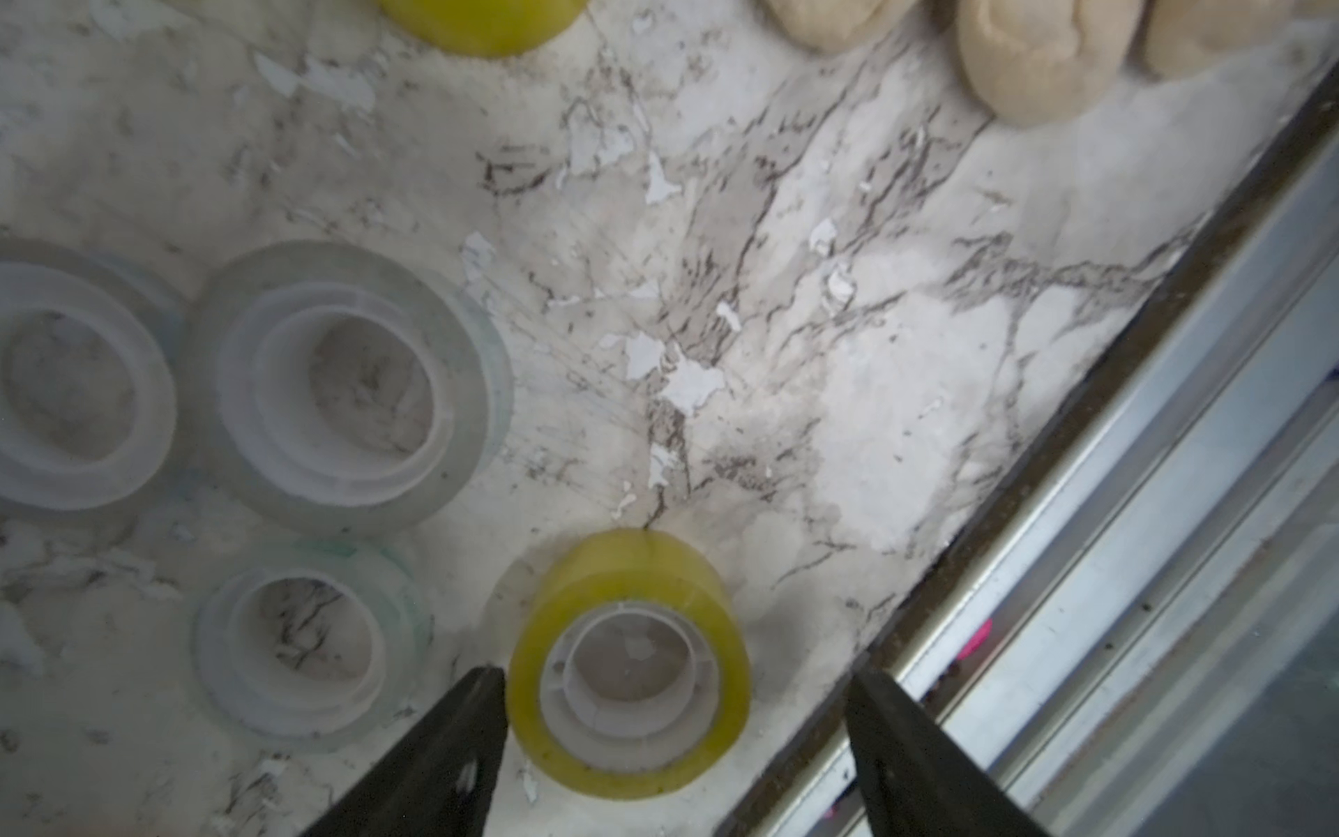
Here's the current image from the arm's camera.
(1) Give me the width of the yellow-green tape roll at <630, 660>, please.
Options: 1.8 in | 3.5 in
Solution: 1.8 in
